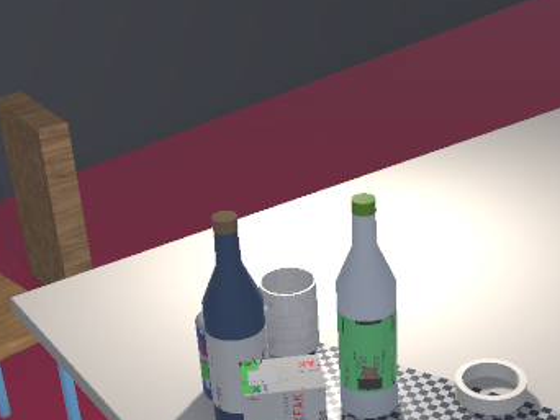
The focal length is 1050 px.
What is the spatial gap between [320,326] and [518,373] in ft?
1.047

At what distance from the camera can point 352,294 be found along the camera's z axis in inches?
50.43

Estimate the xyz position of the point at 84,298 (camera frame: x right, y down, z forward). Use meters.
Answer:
(-0.313, 0.142, 1.687)

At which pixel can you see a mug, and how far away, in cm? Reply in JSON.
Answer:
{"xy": [290, 311], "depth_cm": 146.0}

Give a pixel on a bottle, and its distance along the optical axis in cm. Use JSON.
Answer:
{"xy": [231, 324], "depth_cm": 126.2}

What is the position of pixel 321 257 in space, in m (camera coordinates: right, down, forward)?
(0.070, 0.080, 1.758)

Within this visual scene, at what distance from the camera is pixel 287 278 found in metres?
1.527

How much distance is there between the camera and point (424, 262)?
5.644ft

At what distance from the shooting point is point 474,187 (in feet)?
6.443

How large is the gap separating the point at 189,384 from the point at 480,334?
1.407 ft

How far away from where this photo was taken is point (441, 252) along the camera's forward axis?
174.6cm

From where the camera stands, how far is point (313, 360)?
121.7cm

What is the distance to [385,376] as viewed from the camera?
4.384 ft

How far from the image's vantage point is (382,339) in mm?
1308

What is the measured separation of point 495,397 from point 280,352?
31.9 cm
